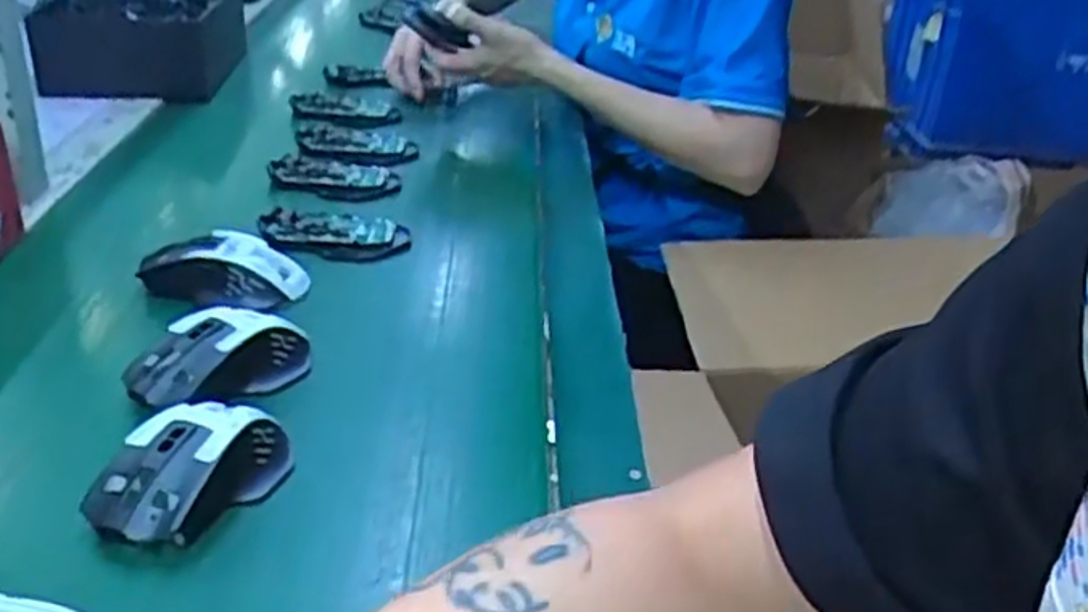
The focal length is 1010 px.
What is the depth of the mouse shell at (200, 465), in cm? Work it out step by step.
Edges: (93, 527), (274, 418)
Real span: about 10.9 cm
Span in pixels = sqrt((274 - 93)^2 + (527 - 418)^2) = 211 px
Distance from the camera = focal length * real span / span in pixels = 1010 * 10.9 / 211 = 52.2 cm
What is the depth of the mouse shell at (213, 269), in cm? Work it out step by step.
Edges: (138, 265), (310, 277)
Real span: about 12.0 cm
Span in pixels = sqrt((310 - 138)^2 + (277 - 265)^2) = 172 px
Distance from the camera = focal length * real span / span in pixels = 1010 * 12.0 / 172 = 70.5 cm
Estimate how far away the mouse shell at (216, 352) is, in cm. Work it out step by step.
Edges: (123, 372), (311, 347)
Real span: about 11.5 cm
Span in pixels = sqrt((311 - 123)^2 + (372 - 347)^2) = 190 px
Distance from the camera = focal length * real span / span in pixels = 1010 * 11.5 / 190 = 61.1 cm
